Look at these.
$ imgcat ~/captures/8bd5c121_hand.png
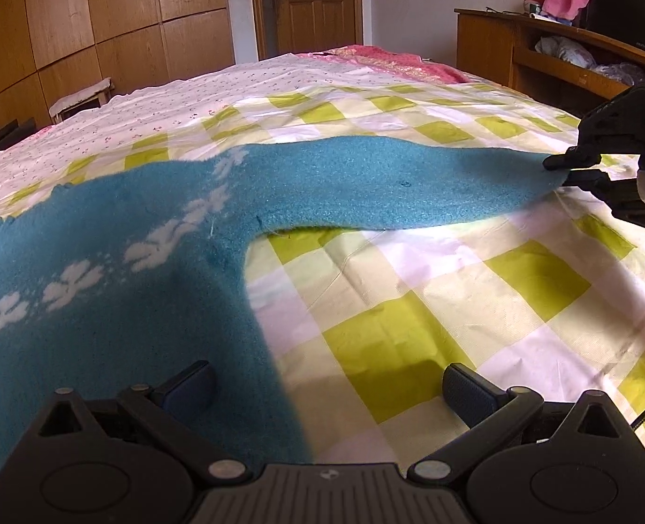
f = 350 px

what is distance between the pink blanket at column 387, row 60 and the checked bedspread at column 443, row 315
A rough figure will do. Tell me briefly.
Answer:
Just about 973mm.
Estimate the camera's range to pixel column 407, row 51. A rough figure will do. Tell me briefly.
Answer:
About 2282mm.
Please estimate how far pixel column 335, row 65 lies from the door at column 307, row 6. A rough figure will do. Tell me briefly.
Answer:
approx 1966mm
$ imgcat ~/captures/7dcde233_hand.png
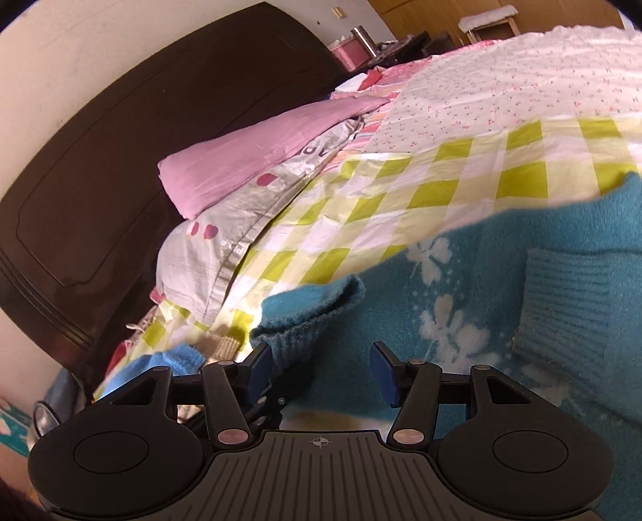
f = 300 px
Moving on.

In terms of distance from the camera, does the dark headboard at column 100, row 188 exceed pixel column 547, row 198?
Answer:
yes
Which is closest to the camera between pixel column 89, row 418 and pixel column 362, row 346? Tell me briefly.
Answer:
Going with pixel column 89, row 418.
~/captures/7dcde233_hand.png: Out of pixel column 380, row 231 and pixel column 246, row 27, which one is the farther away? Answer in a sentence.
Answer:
Pixel column 246, row 27 sits farther back.
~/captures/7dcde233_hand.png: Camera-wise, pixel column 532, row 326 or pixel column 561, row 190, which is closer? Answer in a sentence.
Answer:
That would be pixel column 532, row 326.
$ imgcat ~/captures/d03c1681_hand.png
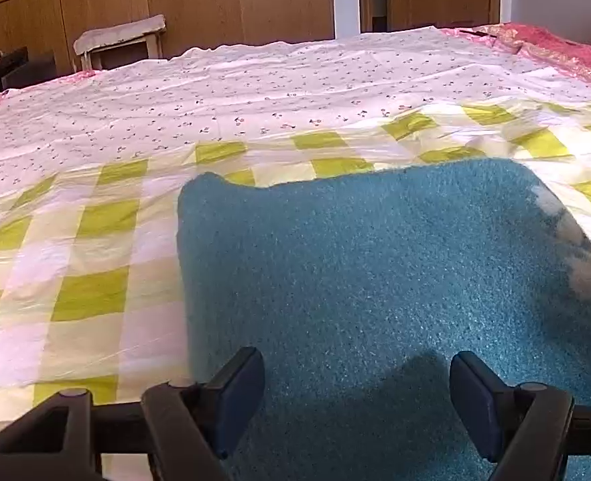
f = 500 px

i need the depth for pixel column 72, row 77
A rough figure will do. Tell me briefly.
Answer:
Depth: 1145mm.
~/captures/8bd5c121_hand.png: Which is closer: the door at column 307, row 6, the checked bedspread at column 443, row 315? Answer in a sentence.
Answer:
The checked bedspread sits closer.
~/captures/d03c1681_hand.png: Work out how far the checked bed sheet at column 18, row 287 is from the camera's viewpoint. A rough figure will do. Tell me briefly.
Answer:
350mm or so.
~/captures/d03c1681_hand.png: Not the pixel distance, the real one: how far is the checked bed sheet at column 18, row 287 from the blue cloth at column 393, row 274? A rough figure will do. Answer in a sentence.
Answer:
I'd say 297mm.
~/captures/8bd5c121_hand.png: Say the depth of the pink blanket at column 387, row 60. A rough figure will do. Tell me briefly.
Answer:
Depth: 905mm.
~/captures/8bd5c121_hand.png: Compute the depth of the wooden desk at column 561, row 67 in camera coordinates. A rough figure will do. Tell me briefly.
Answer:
826mm or so.
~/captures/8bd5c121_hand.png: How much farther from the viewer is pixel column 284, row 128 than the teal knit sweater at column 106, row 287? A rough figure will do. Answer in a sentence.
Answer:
My estimate is 198mm.
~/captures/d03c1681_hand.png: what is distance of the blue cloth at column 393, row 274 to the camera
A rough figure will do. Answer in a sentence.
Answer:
The camera is 211mm from the blue cloth at column 393, row 274.
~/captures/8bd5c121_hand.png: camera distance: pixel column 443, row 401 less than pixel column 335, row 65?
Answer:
yes
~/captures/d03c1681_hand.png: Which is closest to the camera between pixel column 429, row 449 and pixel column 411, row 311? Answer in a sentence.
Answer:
Pretty sure it's pixel column 429, row 449.
